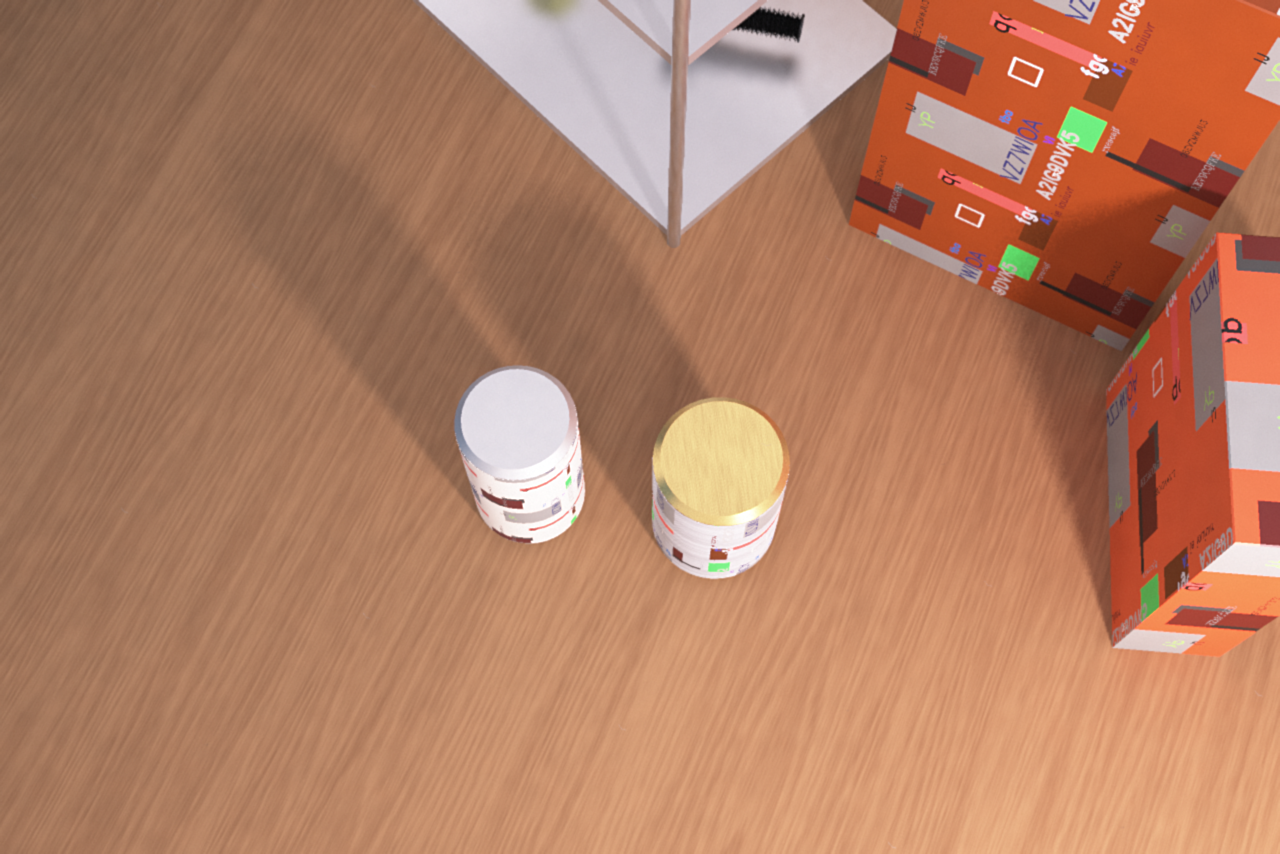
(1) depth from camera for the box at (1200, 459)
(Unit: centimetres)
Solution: 78.8 centimeters
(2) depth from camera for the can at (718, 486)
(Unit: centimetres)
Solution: 84.2 centimeters
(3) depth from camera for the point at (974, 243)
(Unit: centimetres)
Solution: 96.7 centimeters
